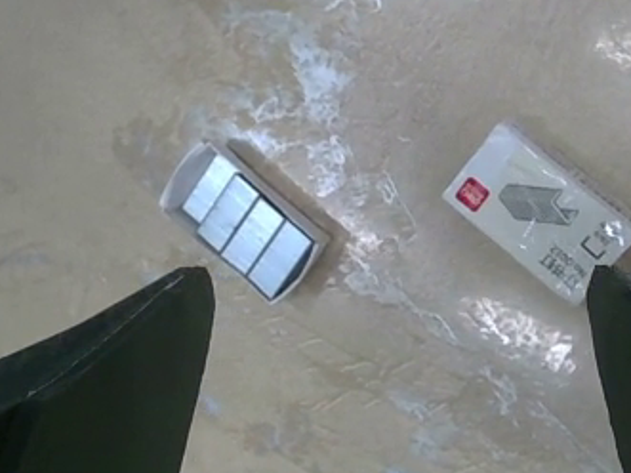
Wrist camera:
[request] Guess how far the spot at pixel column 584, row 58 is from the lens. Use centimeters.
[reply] 22.7cm
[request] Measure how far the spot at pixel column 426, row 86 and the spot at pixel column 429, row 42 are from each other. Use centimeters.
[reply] 1.5cm
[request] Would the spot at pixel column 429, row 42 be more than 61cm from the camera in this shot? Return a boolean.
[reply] false
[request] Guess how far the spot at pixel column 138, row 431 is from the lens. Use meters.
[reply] 0.114m
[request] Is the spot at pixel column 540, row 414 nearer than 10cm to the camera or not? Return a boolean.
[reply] false
